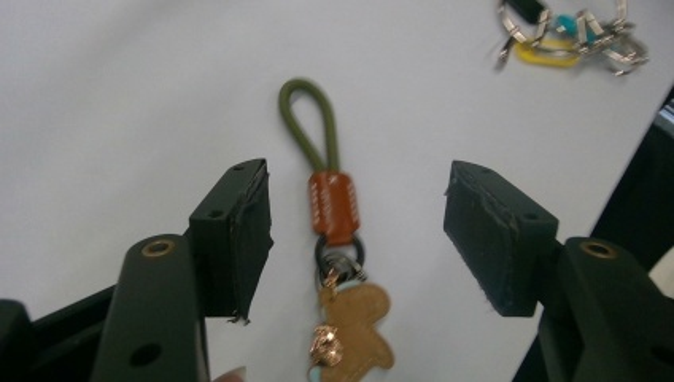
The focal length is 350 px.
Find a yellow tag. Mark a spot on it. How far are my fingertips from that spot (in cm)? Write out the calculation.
Where the fingertips would meet: at (352, 176), depth ≈ 10.8 cm
Yellow tag: at (560, 58), depth ≈ 24.8 cm
Forward = object depth - fingertip depth = 24.8 - 10.8 = 14.0 cm
Right of the fingertips ≈ 15.7 cm
Down from the fingertips ≈ -9.2 cm
Distance = sqrt(forward^2 + right^2 + down^2) = sqrt(14.0^2 + 15.7^2 + (-9.2)^2) = 23.0 cm
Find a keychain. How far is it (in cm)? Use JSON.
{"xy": [350, 349], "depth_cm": 16.4}
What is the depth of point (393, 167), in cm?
20.8
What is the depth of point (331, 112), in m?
0.21
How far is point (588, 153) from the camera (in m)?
0.23
